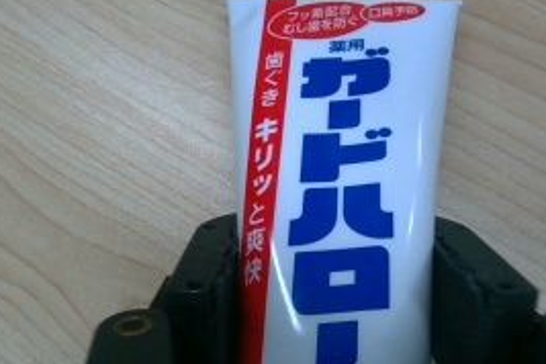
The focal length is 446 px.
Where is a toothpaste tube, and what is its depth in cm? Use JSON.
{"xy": [338, 230], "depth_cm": 8.6}
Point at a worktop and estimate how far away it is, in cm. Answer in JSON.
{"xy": [11, 129], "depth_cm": 12.5}
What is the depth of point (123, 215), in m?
0.118
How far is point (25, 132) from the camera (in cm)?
12.4
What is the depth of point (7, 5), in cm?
13.3
